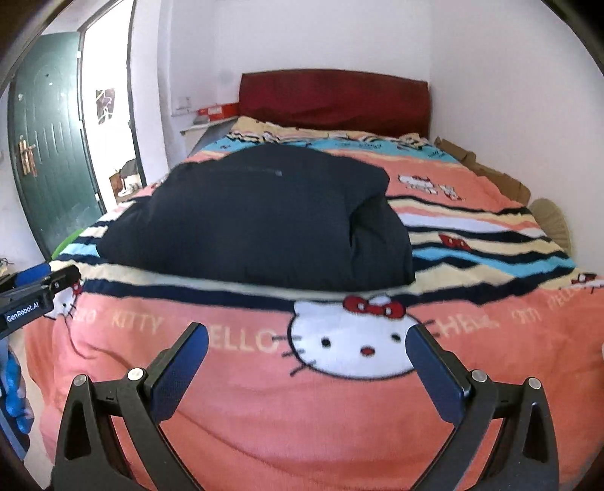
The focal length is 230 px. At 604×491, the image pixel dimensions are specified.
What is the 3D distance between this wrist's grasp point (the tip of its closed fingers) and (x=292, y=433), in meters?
0.11

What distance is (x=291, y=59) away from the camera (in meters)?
1.32

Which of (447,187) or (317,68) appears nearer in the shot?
(447,187)

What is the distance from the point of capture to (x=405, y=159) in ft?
3.33

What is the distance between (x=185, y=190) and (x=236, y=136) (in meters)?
1.30

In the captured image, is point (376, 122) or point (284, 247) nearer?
point (284, 247)

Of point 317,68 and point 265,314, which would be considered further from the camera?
point 317,68

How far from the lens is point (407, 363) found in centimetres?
19.9

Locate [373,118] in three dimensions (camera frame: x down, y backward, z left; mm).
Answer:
(-1035, -1451, -485)

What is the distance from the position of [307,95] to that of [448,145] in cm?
105.1

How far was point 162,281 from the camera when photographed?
0.31 meters

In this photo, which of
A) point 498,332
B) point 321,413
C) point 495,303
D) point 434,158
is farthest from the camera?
point 434,158

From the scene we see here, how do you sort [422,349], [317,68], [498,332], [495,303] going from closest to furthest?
1. [422,349]
2. [498,332]
3. [495,303]
4. [317,68]

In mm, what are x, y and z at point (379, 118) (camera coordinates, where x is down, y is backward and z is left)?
(-1032, -1447, -531)

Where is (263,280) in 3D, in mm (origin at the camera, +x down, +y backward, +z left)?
(28, -296, 57)

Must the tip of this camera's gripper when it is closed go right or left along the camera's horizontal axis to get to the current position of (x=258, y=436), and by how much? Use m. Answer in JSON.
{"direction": "left", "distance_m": 0.042}

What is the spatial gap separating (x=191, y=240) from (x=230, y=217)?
0.06m

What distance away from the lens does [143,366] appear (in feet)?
0.64

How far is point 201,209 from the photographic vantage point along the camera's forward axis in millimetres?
285

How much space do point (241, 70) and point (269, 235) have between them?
1937mm

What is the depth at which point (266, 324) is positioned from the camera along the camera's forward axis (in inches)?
9.80

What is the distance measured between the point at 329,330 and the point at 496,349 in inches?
8.13

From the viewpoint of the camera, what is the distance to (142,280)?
0.31 m

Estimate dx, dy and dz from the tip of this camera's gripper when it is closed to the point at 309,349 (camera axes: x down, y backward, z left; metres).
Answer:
(0.055, -0.093, -0.001)

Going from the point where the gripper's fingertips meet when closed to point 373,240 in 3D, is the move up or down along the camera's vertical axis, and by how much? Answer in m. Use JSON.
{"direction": "up", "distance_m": 0.059}

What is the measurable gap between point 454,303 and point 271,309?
0.788 feet

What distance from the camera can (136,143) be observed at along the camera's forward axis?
113.7cm
